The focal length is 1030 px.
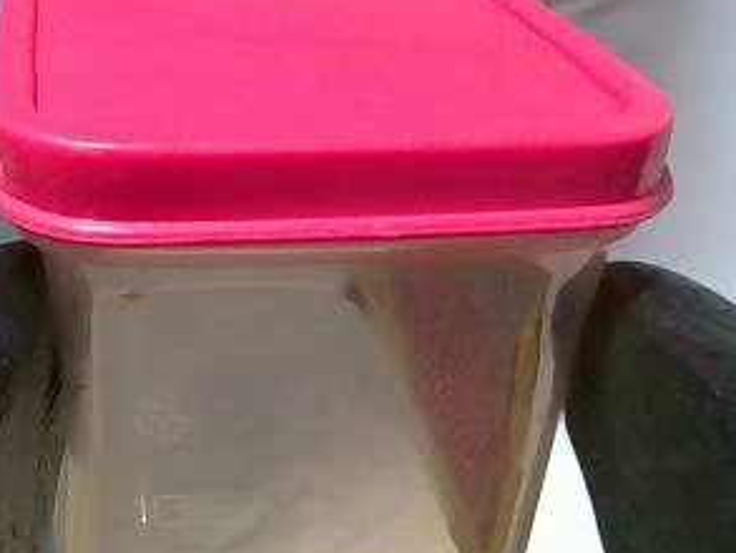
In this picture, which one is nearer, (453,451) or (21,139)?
(21,139)

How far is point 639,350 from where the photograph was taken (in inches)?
3.58

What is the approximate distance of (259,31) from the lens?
10.6 cm

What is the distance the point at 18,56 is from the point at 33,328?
0.03m

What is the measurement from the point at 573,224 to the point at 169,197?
0.110 feet

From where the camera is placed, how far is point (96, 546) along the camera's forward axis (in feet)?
0.35

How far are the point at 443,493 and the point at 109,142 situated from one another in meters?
0.06

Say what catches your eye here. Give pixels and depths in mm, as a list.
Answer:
- pink lid [297, 66]: 96 mm

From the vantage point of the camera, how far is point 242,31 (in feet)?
0.35

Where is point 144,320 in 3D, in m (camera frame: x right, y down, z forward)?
(-0.019, 0.004, 0.088)

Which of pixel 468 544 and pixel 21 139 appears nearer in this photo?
pixel 21 139

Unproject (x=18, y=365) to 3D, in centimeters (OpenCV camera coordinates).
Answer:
(-2.7, 0.7, 7.8)

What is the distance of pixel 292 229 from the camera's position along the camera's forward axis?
8.1cm

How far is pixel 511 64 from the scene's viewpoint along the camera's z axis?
0.336 ft

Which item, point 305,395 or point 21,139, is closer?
point 21,139

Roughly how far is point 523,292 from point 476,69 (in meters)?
0.02

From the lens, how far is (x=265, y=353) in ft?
0.31

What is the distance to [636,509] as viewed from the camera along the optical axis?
0.298 ft
